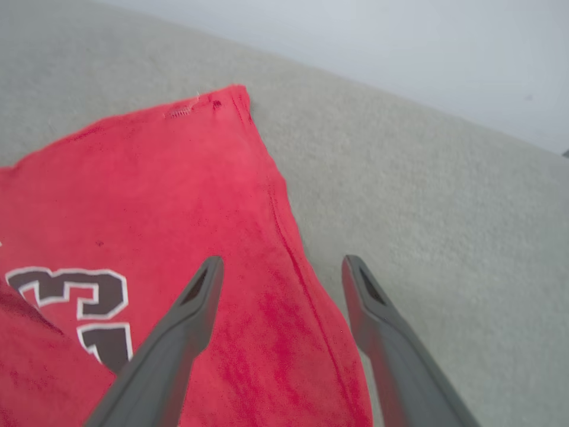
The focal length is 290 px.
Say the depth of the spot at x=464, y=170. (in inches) Around 11.4 inches.
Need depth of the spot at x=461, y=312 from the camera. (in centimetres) 22.9 centimetres from the camera.
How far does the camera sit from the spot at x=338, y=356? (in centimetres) 20.0 centimetres.
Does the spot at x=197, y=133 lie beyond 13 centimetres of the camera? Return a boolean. True
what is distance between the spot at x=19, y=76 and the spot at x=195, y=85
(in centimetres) 21.0 centimetres or so.
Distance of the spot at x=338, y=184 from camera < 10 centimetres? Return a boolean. False
